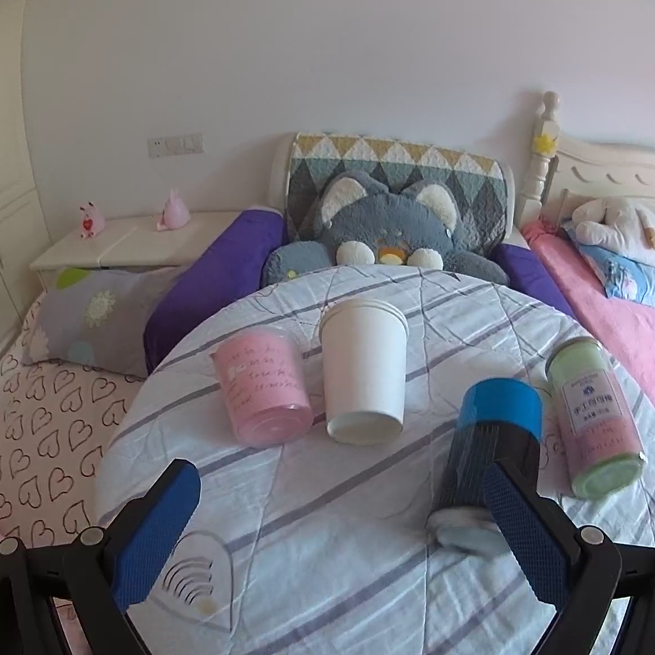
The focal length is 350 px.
Operator: Can you tell how far the pink cup at pixel [261, 361] is from the camera? A rough figure will do.
Robot: about 231 millimeters
Operator: how big is the pink cup at pixel [261, 361] lengthwise
A rough figure will do.
Robot: about 85 millimeters
Operator: From end to end, how long is the white paper cup at pixel [364, 335]? A rough figure will do.
Robot: about 110 millimeters
